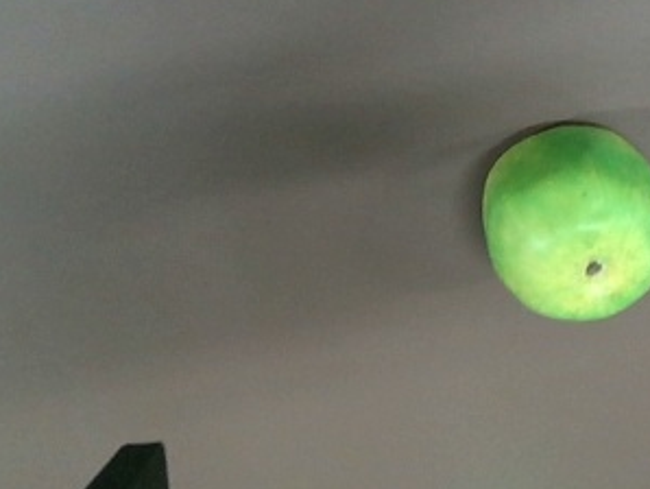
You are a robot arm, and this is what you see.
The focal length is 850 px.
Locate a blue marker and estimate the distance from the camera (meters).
not in this picture
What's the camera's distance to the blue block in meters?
not in the image
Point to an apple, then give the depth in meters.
(576, 221), 0.326 m
